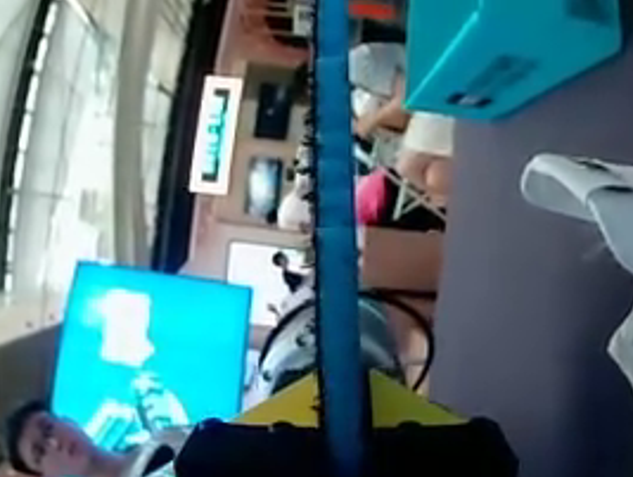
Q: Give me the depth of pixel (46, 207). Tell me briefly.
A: Pixel (46, 207) appears at a camera distance of 216.1 in.
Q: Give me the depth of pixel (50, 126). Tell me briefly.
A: Pixel (50, 126) appears at a camera distance of 211.7 in.
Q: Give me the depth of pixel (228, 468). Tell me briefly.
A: Pixel (228, 468) appears at a camera distance of 2.7 in.
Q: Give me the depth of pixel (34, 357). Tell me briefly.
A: Pixel (34, 357) appears at a camera distance of 208.5 in.
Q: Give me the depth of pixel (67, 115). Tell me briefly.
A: Pixel (67, 115) appears at a camera distance of 214.2 in.
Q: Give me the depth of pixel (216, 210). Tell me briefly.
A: Pixel (216, 210) appears at a camera distance of 252.6 in.
